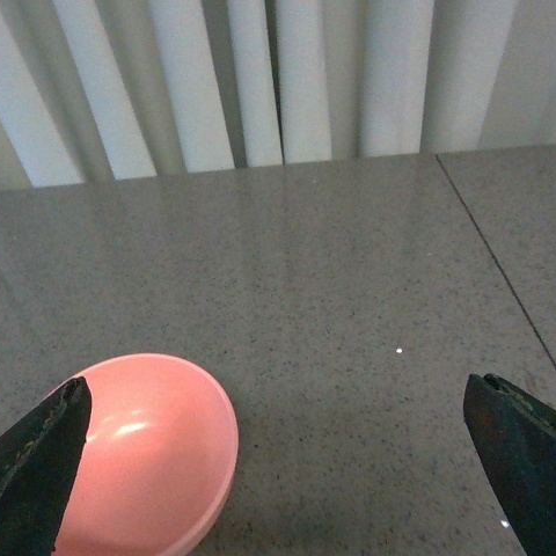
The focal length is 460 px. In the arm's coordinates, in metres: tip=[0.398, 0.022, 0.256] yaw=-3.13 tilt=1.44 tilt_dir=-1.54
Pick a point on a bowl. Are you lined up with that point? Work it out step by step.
Bowl: at (158, 445)
Spot straight below the gripper: below the image
Error right in the image ≈ -0.085 m
Error up in the image ≈ 0.117 m
Image right, in the arm's axes = (cos(yaw), sin(yaw)) = (cos(-3.13), sin(-3.13)) = (-1.000, -0.012)
Image up, in the arm's axes = (-sin(yaw), cos(yaw)) = (0.012, -1.000)
Move = error right * image right + error up * image up = -0.085 * (-1.000, -0.012) + 0.117 * (0.012, -1.000) = (0.086, -0.116) m
Goal = tip + move = (0.398, 0.022) + (0.086, -0.116) = (0.484, -0.094) m
Length of the move = sqrt(0.086^2 + (-0.116)^2) = 0.144 m
Lined up (within 0.02 m)? 0.144 >= 0.02, so no
